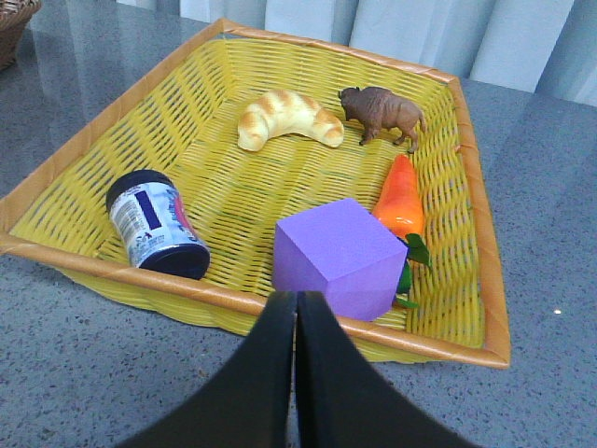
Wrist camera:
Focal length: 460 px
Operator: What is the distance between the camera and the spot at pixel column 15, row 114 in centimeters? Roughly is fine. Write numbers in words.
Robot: Forty-five centimetres.
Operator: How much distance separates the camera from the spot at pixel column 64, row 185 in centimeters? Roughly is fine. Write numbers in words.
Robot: Twenty-nine centimetres.
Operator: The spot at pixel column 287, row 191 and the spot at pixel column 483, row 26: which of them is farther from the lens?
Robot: The spot at pixel column 483, row 26.
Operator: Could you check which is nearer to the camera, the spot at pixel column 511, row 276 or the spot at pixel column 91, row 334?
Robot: The spot at pixel column 91, row 334.
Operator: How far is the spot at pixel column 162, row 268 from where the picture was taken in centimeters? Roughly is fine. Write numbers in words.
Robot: Twenty-eight centimetres.
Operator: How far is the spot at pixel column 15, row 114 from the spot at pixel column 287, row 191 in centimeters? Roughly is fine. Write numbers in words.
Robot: Twenty-eight centimetres.
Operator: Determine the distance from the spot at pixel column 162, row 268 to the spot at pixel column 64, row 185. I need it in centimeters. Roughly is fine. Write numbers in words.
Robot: Eight centimetres.
